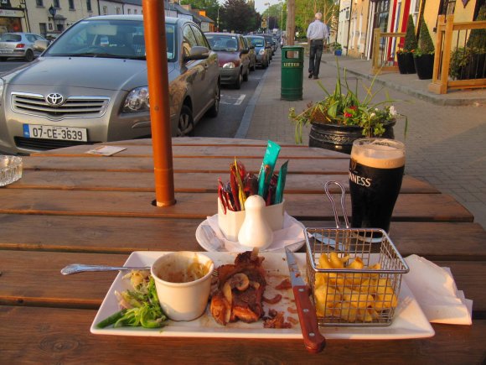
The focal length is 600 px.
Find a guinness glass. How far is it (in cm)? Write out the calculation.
Position in the image: (374, 181)
Edges: (369, 227), (380, 138)
Span in pixels = √((380 − 369)² + (227 − 138)²) = 90 px
True span ≈ 12.8 cm
Distance from the camera = focal length × true span / span in pixels = 600 × 12.8 / 90 = 85.3 cm
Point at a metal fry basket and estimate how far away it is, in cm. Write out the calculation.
Position in the image: (354, 273)
Edges: (326, 183), (373, 325)
Span in pixels = √((373 − 326)² + (325 − 183)²) = 150 px
True span ≈ 17.0 cm
Distance from the camera = focal length × true span / span in pixels = 600 × 17.0 / 150 = 68.0 cm
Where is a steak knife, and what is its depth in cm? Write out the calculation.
Position in the image: (305, 308)
Edges: (287, 248), (317, 352)
Span in pixels = √((317 − 287)² + (352 − 248)²) = 108 px
True span ≈ 11.8 cm
Distance from the camera = focal length × true span / span in pixels = 600 × 11.8 / 108 = 65.6 cm
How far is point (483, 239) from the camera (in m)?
0.898
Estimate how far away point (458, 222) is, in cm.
97.2
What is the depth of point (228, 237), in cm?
87.6
